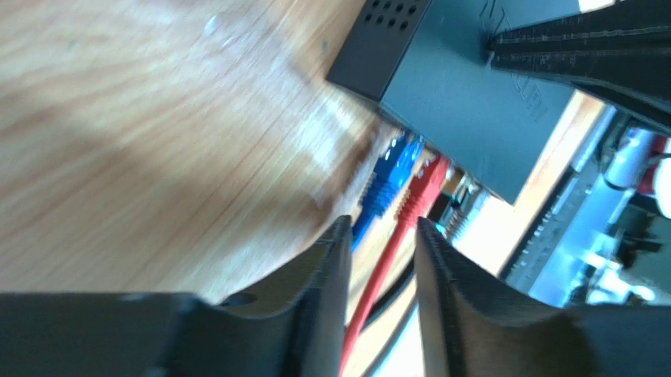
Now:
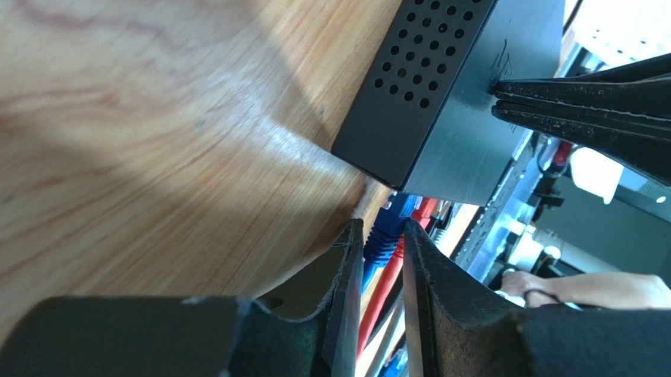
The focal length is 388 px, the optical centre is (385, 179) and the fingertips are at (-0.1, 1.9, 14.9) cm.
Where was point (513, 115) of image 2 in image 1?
[505, 61]
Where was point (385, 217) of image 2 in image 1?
[382, 166]
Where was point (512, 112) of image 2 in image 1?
[504, 57]
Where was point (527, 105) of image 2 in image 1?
[516, 47]
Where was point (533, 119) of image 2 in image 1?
[522, 61]
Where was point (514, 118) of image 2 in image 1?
[506, 64]
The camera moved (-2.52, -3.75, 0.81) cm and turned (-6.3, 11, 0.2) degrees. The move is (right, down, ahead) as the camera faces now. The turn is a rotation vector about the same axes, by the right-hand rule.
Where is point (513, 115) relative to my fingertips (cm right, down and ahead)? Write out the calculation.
Match in image 1: (505, 61)
Lens distortion: small
With the camera's turn undone = (505, 61) rotated by (6.3, -11, -0.2) degrees = (430, 18)
Disparity in y = 18 - 115 = -97 px
Pixels from centre = 18 - 179 = -161 px
Depth = (focal length * move down - pixels from centre * move ahead) / disparity = (388 * (-3.75) - (-161) * 0.81) / (-97) = (-1455 - (-130.41)) / (-97) = -1324.59 / (-97) = 13.7 cm
Right of the camera = (x - centre x) * depth / focal length = (513 - 385) * 13.7 / 388 = 4.5 cm
Down from the camera = (y - centre y) * depth / focal length = (115 - 179) * 13.7 / 388 = -2.3 cm
From the fingertips = (right, down, depth) - fingertips = (4.5, -2.3, 13.7) - (-0.1, 1.9, 14.9) = (4.6, -4.2, -1.2) cm
Between the fingers? no
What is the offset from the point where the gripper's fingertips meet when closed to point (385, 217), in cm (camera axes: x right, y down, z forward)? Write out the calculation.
Match in image 1: (382, 166)
Lens distortion: small
With the camera's turn undone = (382, 166) rotated by (6.3, -11, -0.2) degrees = (306, 122)
Disparity in y = 122 - 217 = -95 px
Pixels from centre = 122 - 179 = -57 px
Depth = (focal length * move down - pixels from centre * move ahead) / disparity = (388 * (-3.75) - (-57) * 0.81) / (-95) = (-1455 - (-46.17)) / (-95) = -1408.83 / (-95) = 14.8 cm
Right of the camera = (x - centre x) * depth / focal length = (385 - 385) * 14.8 / 388 = 0.0 cm
Down from the camera = (y - centre y) * depth / focal length = (217 - 179) * 14.8 / 388 = 1.4 cm
From the fingertips = (right, down, depth) - fingertips = (0.0, 1.4, 14.8) - (-0.1, 1.9, 14.9) = (0.1, -0.5, -0.1) cm
Between the fingers? yes
